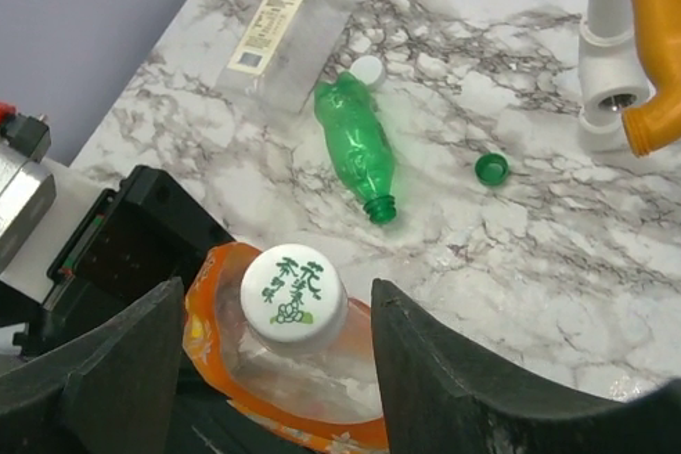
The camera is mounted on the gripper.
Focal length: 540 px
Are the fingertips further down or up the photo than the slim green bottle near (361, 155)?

down

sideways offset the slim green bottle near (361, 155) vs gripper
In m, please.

right: 0.071 m

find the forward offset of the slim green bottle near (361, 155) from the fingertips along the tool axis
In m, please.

0.307 m

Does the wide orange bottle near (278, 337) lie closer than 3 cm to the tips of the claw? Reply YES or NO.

YES

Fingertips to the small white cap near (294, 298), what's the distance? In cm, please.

0.6 cm

